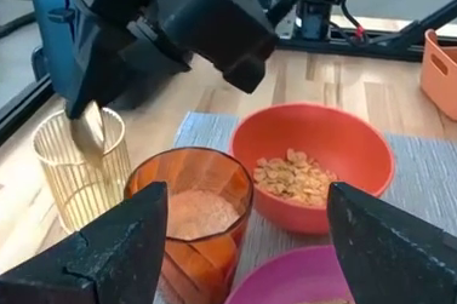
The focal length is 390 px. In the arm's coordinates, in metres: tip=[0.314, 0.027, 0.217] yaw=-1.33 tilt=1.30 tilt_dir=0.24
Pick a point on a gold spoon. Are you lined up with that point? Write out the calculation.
Gold spoon: pixel (91, 127)
Where the gripper would land, going straight down: below the image
Offset right in the image ≈ -0.092 m
Offset up in the image ≈ 0.137 m
Image right, in the arm's axes = (cos(yaw), sin(yaw)) = (cos(-1.33), sin(-1.33)) = (0.238, -0.971)
Image up, in the arm's axes = (-sin(yaw), cos(yaw)) = (0.971, 0.238)
Move = offset right × image right + offset up × image up = -0.092 × (0.238, -0.971) + 0.137 × (0.971, 0.238) = (0.111, 0.122) m
Target = tip + move = (0.314, 0.027) + (0.111, 0.122) = (0.425, 0.149) m
Distance to move = √(0.111² + 0.122²) = 0.165 m
Lined up (within 0.02 m)? 0.165 ≥ 0.02, so no
